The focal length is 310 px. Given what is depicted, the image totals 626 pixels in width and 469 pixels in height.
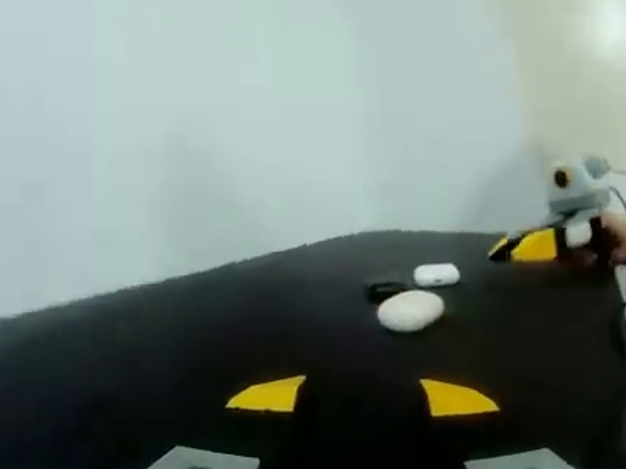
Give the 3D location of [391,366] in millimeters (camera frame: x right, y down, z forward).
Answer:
(53, 94, 203)

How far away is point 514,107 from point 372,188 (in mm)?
483

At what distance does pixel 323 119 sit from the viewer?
32.68 inches

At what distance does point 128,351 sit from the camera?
0.258m

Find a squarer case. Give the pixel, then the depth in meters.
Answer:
[437, 274], 0.364 meters

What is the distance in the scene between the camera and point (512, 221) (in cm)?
64.0

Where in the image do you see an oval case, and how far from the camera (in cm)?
(410, 309), 25.6 cm

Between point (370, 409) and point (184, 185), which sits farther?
point (184, 185)

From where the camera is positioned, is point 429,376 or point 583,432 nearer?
point 583,432

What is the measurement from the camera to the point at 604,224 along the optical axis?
24.0 centimetres

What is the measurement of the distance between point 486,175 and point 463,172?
61 mm

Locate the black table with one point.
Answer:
(102, 361)

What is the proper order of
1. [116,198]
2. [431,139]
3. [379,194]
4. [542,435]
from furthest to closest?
1. [379,194]
2. [431,139]
3. [116,198]
4. [542,435]

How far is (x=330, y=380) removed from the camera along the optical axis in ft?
0.640

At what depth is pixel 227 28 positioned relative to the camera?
62.7 cm

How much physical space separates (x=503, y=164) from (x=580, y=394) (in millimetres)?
654

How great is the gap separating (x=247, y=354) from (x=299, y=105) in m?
0.687

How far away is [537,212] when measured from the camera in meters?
0.590

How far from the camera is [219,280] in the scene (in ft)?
1.707

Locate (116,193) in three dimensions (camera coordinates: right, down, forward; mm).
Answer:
(-388, -79, 521)
